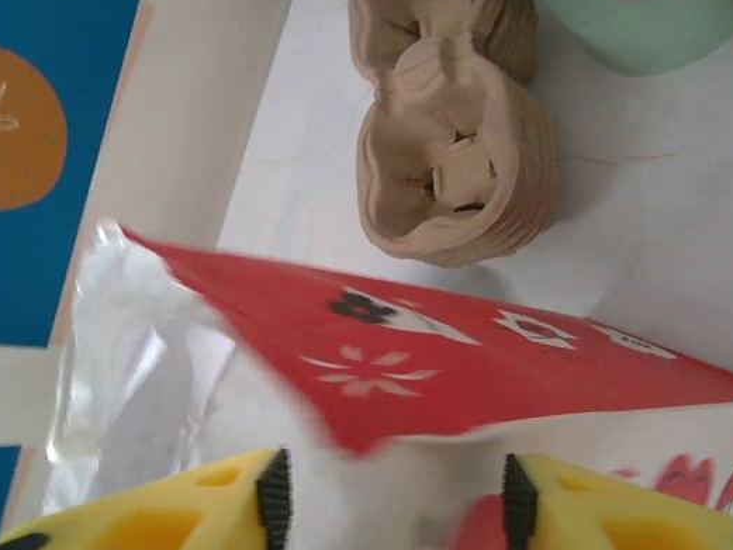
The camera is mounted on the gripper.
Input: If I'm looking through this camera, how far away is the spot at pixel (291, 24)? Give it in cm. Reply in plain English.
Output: The range from the camera to the spot at pixel (291, 24) is 62.1 centimetres.
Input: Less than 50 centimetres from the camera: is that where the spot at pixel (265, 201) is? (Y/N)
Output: N
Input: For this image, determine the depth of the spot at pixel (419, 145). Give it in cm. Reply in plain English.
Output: The distance from the camera to the spot at pixel (419, 145) is 35.0 centimetres.
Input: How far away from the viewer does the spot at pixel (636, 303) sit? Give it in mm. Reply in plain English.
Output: The distance from the camera to the spot at pixel (636, 303) is 295 millimetres.
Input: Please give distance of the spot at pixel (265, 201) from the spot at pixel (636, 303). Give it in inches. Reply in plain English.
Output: From the spot at pixel (265, 201) to the spot at pixel (636, 303) it is 16.0 inches.
